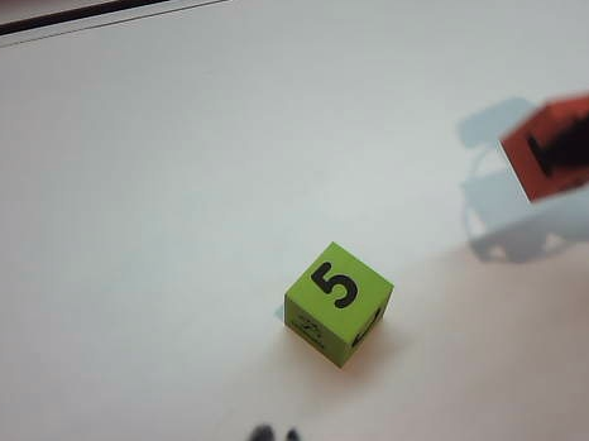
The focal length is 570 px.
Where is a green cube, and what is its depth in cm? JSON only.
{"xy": [336, 302], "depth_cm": 35.9}
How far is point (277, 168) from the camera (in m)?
0.473
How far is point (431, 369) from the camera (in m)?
0.396
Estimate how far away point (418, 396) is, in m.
0.386
